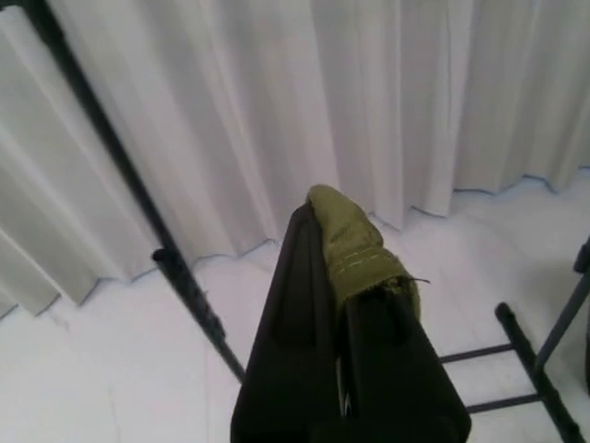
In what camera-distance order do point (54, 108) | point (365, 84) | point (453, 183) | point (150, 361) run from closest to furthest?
point (54, 108), point (365, 84), point (150, 361), point (453, 183)

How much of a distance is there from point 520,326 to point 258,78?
1.018 m

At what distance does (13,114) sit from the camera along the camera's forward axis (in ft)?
3.511

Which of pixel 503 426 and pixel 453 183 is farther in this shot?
pixel 453 183

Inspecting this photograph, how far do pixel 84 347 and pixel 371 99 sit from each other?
124.0 centimetres

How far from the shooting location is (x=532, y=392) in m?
1.093

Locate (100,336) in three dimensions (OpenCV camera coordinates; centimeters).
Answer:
(-66.9, 40.0, 143.5)

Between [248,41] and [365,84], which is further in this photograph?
[365,84]

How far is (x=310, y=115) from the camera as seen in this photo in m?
1.217

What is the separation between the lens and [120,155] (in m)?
0.519

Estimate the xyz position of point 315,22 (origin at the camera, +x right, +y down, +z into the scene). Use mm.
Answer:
(52, -479, 1018)

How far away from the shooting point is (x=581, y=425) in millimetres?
1029

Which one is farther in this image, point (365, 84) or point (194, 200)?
point (194, 200)

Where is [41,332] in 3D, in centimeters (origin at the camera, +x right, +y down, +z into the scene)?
(-91.2, 40.2, 148.5)

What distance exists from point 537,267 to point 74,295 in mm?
1585

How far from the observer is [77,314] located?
4.972 ft

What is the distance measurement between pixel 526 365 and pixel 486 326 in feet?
0.484

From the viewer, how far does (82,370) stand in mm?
1358

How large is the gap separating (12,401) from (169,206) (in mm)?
808

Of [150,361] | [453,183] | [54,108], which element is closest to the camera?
[54,108]

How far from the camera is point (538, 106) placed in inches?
52.36

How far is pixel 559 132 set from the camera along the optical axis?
139.6 cm

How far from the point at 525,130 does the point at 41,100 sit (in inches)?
56.69
